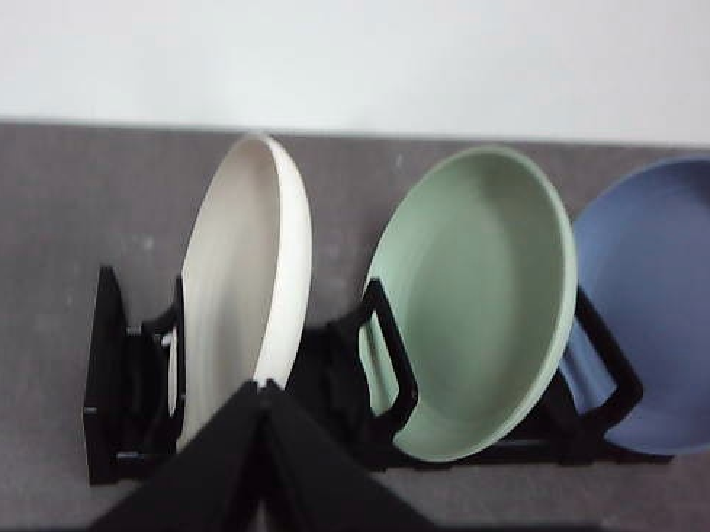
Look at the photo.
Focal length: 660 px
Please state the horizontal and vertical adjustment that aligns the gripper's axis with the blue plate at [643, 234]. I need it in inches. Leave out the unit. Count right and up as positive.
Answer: [+10.9, -2.9]
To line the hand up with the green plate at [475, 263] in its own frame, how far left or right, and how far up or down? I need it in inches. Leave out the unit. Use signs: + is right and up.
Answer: [+5.6, -3.0]
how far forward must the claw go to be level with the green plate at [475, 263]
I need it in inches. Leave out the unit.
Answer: 11.4
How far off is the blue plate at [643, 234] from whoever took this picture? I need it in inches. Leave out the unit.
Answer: 18.8
